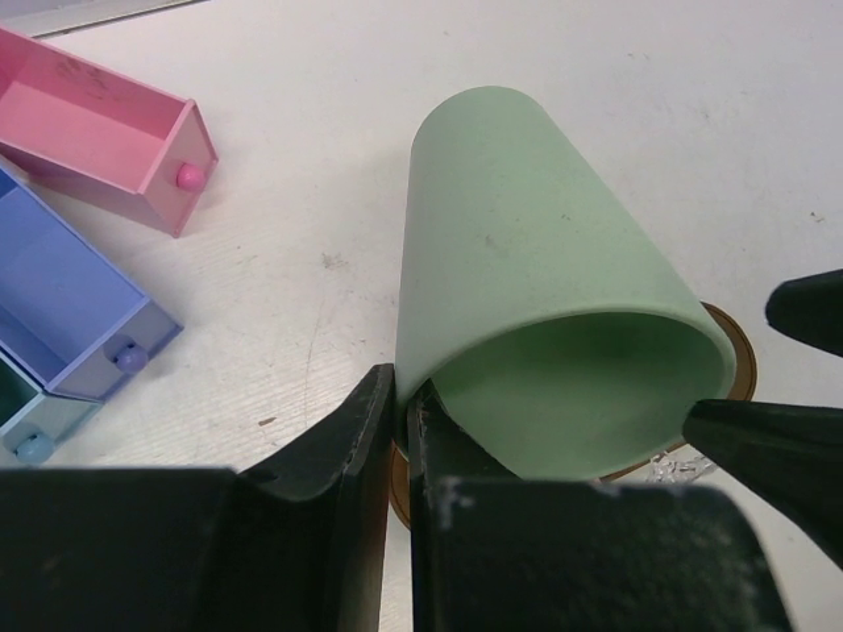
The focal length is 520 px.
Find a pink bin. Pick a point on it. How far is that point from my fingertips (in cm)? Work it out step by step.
Where the fingertips would meet: at (401, 381), depth ~ 14.9 cm
Pink bin: at (95, 134), depth ~ 39.4 cm
Forward = object depth - fingertip depth = 39.4 - 14.9 = 24.5 cm
Right of the fingertips ~ -24.4 cm
Down from the fingertips ~ -16.1 cm
Total distance = sqrt(forward**2 + right**2 + down**2) = sqrt(24.5**2 + (-24.4)**2 + (-16.1)**2) = 38.1 cm
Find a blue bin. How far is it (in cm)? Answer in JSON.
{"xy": [81, 328], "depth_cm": 36.2}
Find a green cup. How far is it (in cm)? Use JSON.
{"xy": [560, 339], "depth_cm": 17.8}
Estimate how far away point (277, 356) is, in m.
0.382
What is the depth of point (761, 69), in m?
0.513
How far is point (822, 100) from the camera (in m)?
0.515
